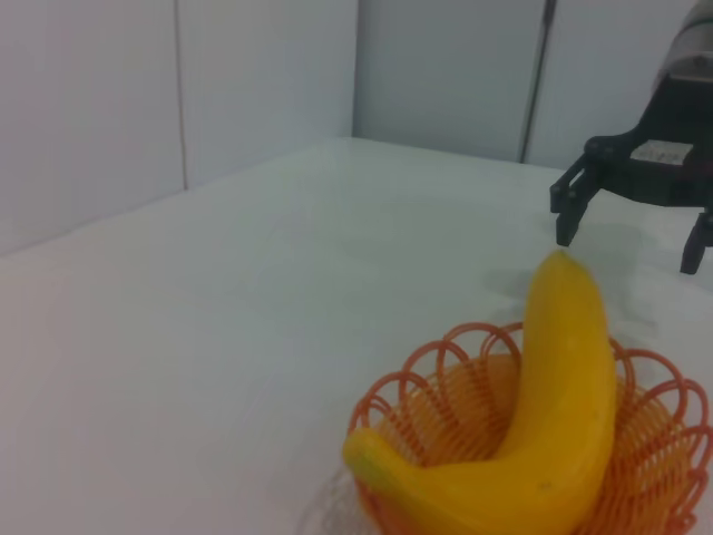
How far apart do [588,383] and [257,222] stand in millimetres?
389

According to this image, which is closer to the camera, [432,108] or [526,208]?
[526,208]

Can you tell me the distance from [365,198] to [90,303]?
1.063 ft

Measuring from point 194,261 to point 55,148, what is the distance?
13.7cm

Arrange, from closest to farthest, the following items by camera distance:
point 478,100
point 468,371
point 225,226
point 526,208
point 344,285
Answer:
point 468,371, point 344,285, point 225,226, point 526,208, point 478,100

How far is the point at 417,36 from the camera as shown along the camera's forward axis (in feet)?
3.01

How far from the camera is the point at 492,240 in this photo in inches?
23.82

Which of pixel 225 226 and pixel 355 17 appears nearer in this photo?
pixel 225 226

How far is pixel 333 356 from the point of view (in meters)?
0.40

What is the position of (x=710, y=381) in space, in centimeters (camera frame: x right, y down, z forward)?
(21.3, 6.6, 40.5)

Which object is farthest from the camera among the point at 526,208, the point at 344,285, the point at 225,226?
the point at 526,208

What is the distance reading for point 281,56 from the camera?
77.6 cm

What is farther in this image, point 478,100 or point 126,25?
point 478,100

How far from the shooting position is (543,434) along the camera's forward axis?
0.25 metres

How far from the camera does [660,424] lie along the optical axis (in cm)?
28.7

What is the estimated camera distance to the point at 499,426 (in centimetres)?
30.8

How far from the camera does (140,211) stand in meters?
0.62

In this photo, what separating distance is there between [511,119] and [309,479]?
0.71 m

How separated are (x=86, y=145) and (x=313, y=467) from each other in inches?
14.32

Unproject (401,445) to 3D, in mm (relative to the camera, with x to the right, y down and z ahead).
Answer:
(21, 71, 277)

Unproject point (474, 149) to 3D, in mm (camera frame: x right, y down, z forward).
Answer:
(172, -166, 937)

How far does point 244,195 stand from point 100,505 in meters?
0.43

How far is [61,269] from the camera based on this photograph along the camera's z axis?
49.3 cm
